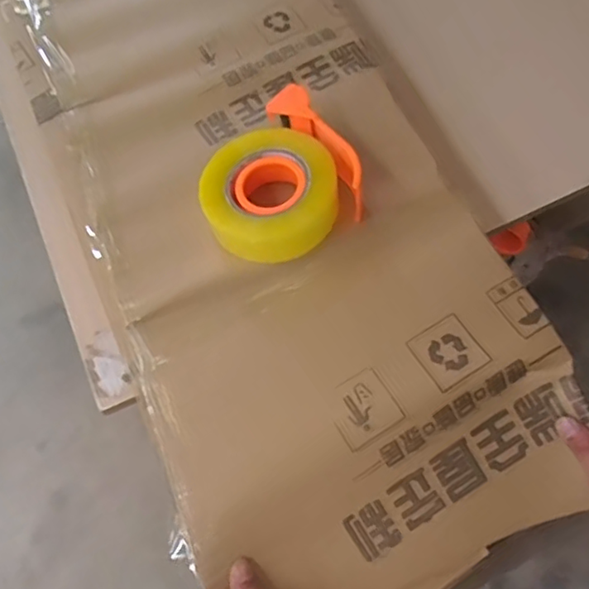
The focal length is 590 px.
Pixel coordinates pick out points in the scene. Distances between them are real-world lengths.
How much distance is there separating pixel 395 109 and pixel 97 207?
0.35 meters

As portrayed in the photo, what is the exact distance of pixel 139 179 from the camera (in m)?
0.66

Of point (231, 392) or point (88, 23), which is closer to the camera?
point (231, 392)

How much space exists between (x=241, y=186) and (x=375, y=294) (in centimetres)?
17.0

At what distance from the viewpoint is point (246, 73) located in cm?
69.3

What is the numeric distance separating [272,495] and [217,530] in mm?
55

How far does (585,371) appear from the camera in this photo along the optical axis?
145.2 cm

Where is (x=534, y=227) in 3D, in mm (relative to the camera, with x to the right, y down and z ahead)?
(481, -135, 1175)

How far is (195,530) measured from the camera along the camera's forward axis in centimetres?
50.5

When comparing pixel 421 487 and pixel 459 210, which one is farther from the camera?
pixel 459 210

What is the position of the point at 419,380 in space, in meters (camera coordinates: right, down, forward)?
(0.112, 0.077, 0.528)

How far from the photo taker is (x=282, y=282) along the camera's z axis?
1.886 feet

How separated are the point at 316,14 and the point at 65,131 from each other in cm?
33.6

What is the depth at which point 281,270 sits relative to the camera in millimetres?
579

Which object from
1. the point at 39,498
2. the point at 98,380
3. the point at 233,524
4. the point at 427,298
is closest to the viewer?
the point at 233,524

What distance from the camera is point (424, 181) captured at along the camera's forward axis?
0.61m

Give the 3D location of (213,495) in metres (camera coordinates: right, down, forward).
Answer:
(-0.071, 0.177, 0.519)

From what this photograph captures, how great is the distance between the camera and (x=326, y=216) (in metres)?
0.58

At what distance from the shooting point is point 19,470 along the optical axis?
1351 millimetres

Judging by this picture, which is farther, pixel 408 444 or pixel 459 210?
pixel 459 210

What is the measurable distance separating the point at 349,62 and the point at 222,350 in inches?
14.97

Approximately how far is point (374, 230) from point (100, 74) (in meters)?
0.39

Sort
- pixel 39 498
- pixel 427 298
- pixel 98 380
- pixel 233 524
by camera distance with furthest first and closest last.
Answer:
1. pixel 39 498
2. pixel 98 380
3. pixel 427 298
4. pixel 233 524
